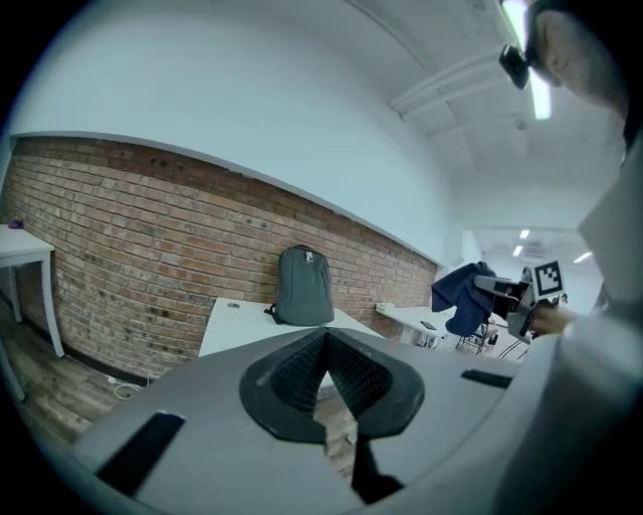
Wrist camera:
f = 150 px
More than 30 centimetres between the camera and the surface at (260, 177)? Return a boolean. true
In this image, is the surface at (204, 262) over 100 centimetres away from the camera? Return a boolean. false
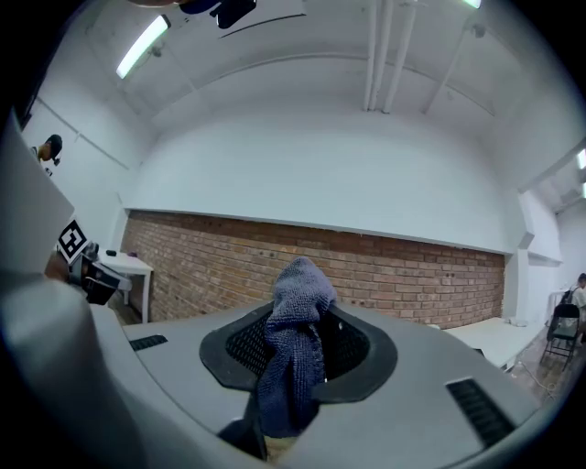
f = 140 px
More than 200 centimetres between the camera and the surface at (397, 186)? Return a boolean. false
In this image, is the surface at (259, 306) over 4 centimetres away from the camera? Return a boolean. true
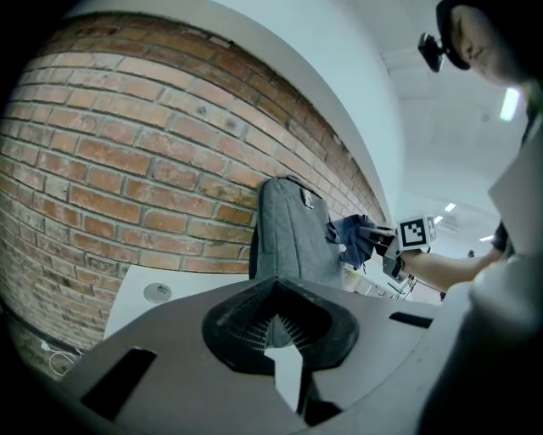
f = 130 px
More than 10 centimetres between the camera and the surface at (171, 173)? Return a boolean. true
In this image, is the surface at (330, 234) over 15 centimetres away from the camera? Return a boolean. true
